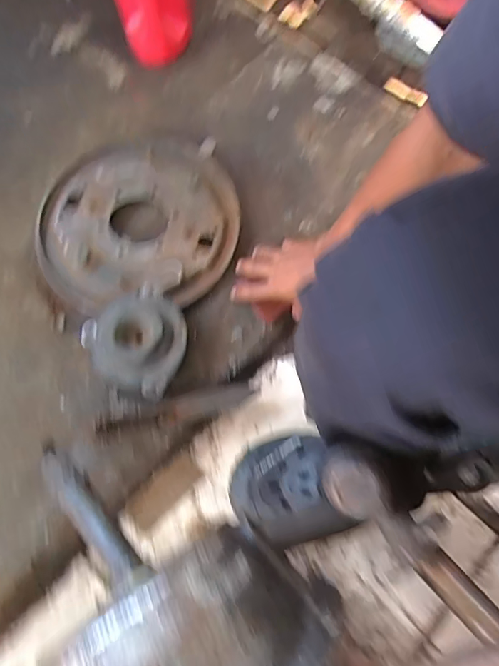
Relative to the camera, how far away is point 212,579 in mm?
230

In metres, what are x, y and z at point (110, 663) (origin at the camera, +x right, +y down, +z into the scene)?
(-0.069, 0.164, 0.203)

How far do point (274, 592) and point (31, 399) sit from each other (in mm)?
487

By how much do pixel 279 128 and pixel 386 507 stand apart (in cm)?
68.3

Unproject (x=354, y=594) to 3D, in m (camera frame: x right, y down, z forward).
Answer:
(0.139, 0.345, 0.542)

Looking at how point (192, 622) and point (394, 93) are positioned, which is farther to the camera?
point (394, 93)

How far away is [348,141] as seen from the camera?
2.496ft

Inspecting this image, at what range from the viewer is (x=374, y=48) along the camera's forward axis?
824 mm

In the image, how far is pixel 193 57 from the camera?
795 mm

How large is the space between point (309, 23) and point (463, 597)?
931mm

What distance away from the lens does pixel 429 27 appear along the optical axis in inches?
27.15

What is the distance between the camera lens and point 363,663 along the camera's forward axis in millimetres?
502

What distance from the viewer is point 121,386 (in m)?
0.592

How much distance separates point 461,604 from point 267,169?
25.71 inches

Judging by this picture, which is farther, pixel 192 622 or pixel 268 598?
pixel 268 598

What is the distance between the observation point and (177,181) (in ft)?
2.322

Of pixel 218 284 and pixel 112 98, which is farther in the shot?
pixel 112 98

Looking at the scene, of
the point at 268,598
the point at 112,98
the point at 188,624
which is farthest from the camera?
the point at 112,98

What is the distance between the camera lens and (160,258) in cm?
67.6

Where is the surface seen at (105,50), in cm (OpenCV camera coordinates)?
(-24.3, -47.1, 79.9)

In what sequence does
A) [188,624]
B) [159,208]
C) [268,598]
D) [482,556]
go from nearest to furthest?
1. [188,624]
2. [268,598]
3. [482,556]
4. [159,208]

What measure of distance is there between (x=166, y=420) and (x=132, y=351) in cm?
10.2

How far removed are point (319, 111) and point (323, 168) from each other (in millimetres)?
117
